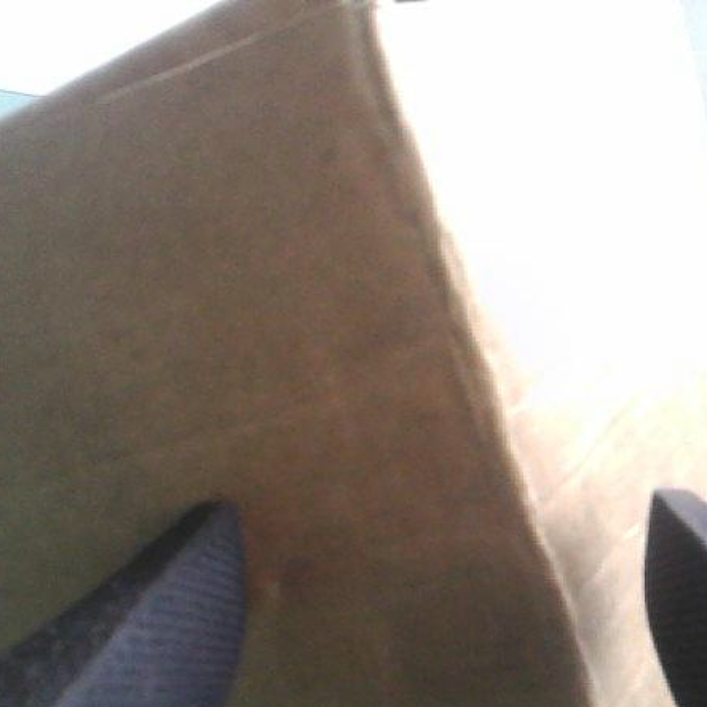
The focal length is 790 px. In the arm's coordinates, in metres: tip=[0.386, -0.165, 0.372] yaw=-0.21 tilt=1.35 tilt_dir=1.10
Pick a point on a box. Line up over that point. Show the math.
Box: at (331, 367)
Spot straight below the gripper: (446, 551)
Error right in the image ≈ -0.032 m
Error up in the image ≈ 0.011 m
Image right, in the arm's axes = (cos(yaw), sin(yaw)) = (cos(-0.21), sin(-0.21)) = (0.978, -0.208)
Image up, in the arm's axes = (-sin(yaw), cos(yaw)) = (0.208, 0.978)
Move = error right · image right + error up · image up = -0.032 · (0.978, -0.208) + 0.011 · (0.208, 0.978) = (-0.029, 0.017) m
Target = tip + move = (0.386, -0.165) + (-0.029, 0.017) = (0.357, -0.148) m
Length of the move = √((-0.029)² + 0.017²) = 0.034 m
Lined up before the move (within 0.02 m)? 0.034 ≥ 0.02, so no
